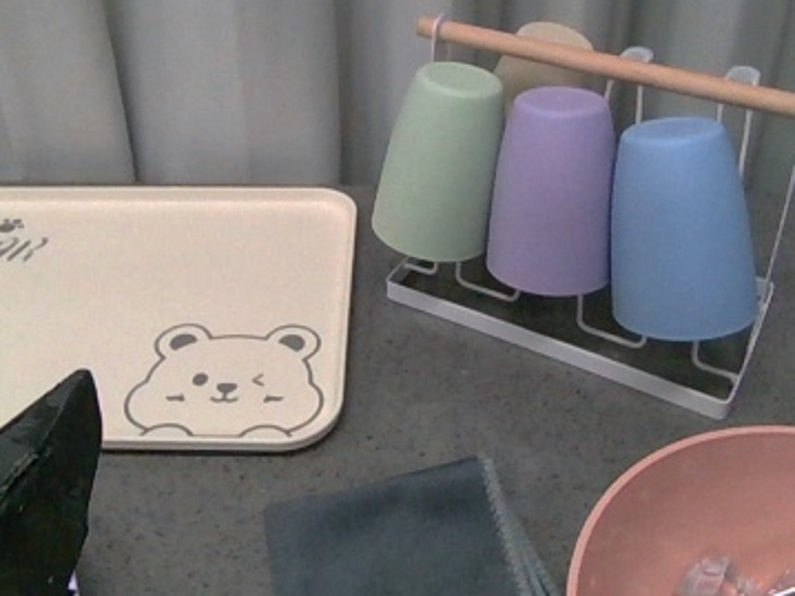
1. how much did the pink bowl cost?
can't tell from the photo
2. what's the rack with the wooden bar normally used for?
it's for holding cups upside down so they can drain and dry.
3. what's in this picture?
a dark countertop with a cream tray that has a winking bear on it, pastel cups hanging upside down on a rack, a folded dark cloth and part of a pink bowl, with a grey curtain behind.
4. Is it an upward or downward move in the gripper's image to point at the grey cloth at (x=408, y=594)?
down
